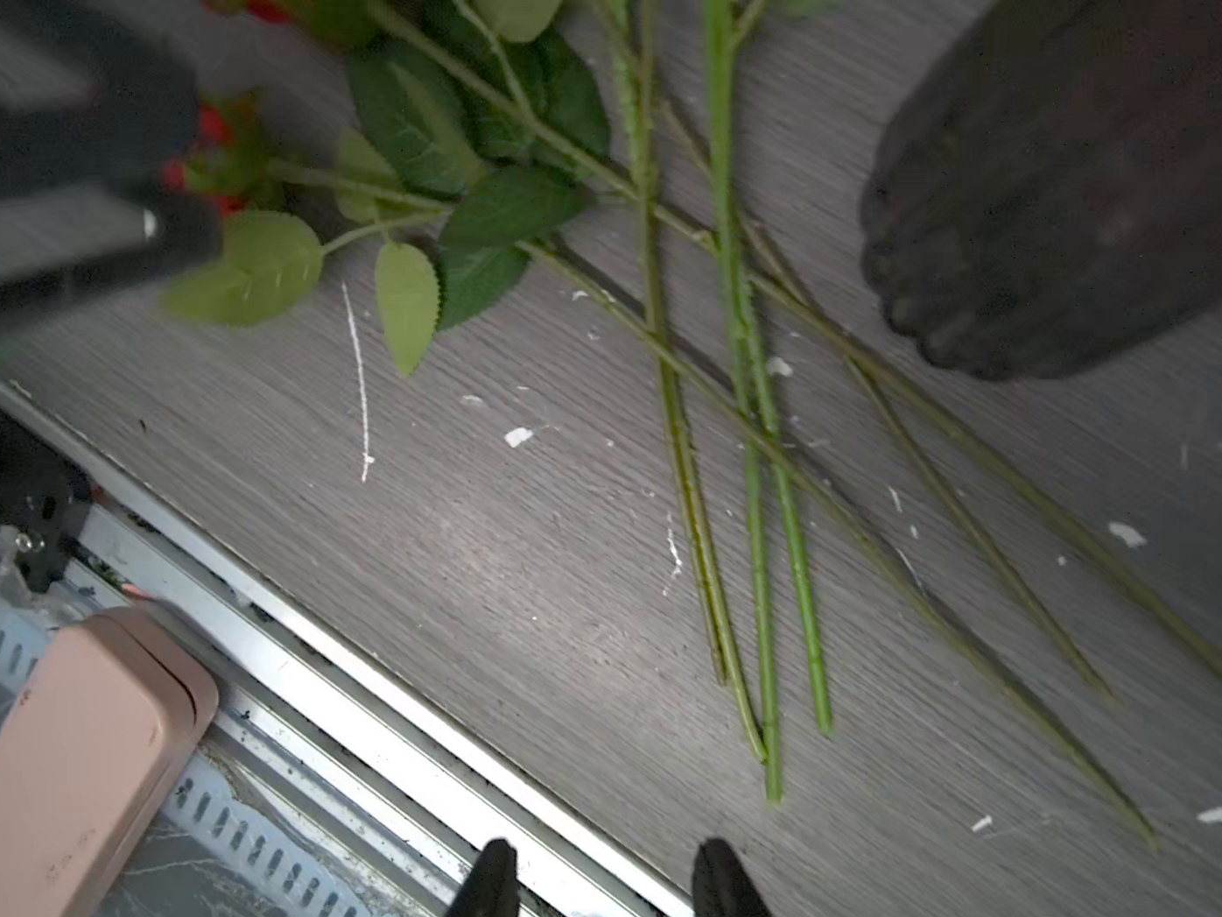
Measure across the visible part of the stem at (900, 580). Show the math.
True span ≈ 29.4 cm
Opposite edges: (556, 253), (1135, 804)
Span in pixels = √((1135 − 556)² + (804 − 253)²) = 799 px
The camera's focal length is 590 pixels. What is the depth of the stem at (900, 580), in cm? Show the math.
Depth = focal length × true span ÷ span in pixels = 590 × 29.4 ÷ 799 = 21.7 cm
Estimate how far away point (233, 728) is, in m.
0.28
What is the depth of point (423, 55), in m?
0.22
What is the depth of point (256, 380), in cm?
26.3
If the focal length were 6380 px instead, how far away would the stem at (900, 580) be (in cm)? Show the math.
Depth = focal length × true span ÷ span in pixels = 6380 × 29.4 ÷ 799 = 234.8 cm
